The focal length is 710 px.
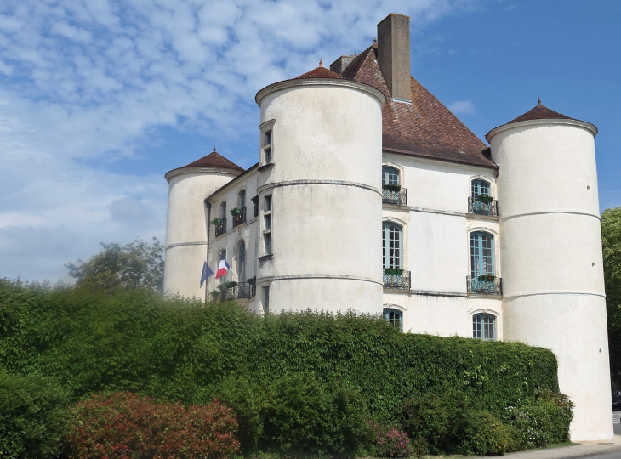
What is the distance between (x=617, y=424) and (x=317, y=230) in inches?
921

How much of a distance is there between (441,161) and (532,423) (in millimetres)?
10753

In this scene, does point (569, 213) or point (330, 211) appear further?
point (569, 213)

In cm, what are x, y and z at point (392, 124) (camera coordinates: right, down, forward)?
(337, -431, 2903)

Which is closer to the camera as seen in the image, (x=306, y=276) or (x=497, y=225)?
(x=306, y=276)

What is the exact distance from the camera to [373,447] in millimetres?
17500

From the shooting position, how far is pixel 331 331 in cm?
1822

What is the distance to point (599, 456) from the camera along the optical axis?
20078 mm

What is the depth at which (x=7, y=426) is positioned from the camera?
1204cm

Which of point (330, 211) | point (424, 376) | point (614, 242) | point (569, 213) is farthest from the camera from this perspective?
point (614, 242)

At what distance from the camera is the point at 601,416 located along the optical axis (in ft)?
86.0

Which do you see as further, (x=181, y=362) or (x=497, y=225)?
(x=497, y=225)

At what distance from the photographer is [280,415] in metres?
16.2

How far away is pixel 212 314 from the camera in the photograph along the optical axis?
16859 millimetres

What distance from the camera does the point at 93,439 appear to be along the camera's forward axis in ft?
42.6

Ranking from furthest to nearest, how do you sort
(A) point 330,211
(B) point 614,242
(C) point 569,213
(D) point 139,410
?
(B) point 614,242
(C) point 569,213
(A) point 330,211
(D) point 139,410

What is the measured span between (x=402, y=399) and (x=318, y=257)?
564cm

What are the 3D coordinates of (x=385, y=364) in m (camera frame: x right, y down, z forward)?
(2.01, 3.60, 18.86)

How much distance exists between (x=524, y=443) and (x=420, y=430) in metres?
4.34

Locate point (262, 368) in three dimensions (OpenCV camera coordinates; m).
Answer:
(-1.18, 3.41, 17.33)

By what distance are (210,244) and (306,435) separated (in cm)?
1843

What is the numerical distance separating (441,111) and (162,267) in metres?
26.6

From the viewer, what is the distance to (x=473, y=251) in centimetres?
2812
